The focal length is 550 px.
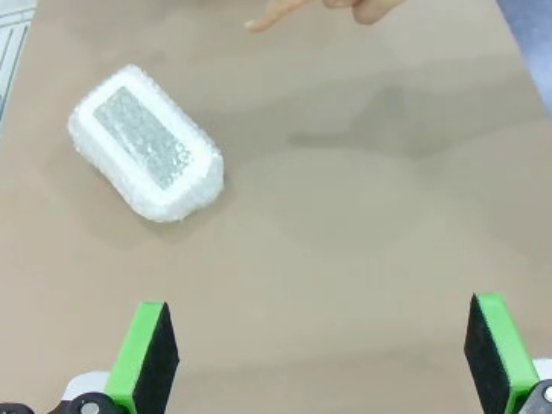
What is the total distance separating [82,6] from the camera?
2.216 feet

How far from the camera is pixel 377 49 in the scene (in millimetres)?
580

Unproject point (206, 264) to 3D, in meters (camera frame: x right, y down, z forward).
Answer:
(-0.061, 0.050, 0.483)

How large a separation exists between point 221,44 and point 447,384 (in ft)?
1.403

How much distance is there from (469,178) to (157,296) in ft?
0.985

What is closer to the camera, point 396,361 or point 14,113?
point 396,361

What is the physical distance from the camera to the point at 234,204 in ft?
1.668

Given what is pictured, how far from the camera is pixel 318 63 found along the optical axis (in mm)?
580

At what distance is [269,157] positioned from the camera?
52.8cm

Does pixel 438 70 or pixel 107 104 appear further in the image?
pixel 438 70

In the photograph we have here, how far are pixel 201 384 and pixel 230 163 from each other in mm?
210

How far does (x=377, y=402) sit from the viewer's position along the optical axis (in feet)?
1.346

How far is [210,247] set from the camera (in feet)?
1.612

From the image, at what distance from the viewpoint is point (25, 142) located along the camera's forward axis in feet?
1.883

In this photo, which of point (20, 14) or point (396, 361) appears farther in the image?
point (20, 14)

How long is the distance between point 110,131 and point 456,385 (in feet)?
1.195

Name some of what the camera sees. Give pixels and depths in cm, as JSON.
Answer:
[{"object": "table", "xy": [434, 82], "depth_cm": 55.1}]

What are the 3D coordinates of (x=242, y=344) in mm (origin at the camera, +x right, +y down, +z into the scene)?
(-28, 113, 446)
